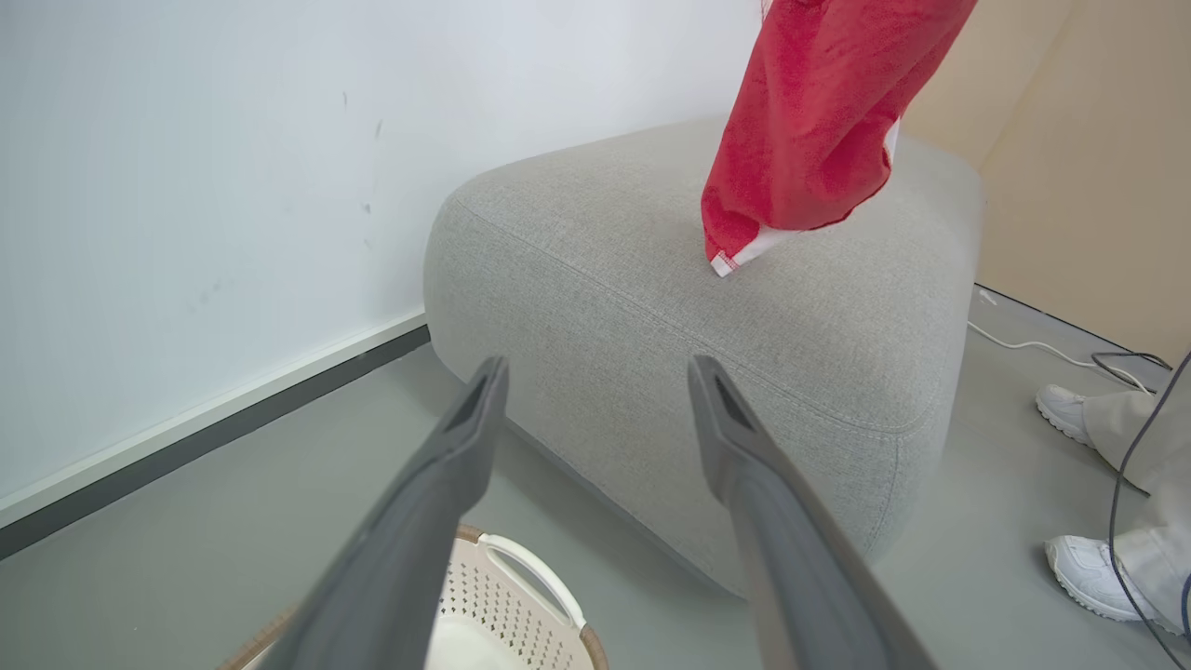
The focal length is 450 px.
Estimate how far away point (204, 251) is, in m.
0.45
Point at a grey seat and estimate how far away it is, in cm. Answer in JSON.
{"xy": [577, 287], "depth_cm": 41.6}
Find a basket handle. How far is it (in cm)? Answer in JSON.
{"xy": [510, 550], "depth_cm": 37.4}
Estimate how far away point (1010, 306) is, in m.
1.27
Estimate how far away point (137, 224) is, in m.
0.39
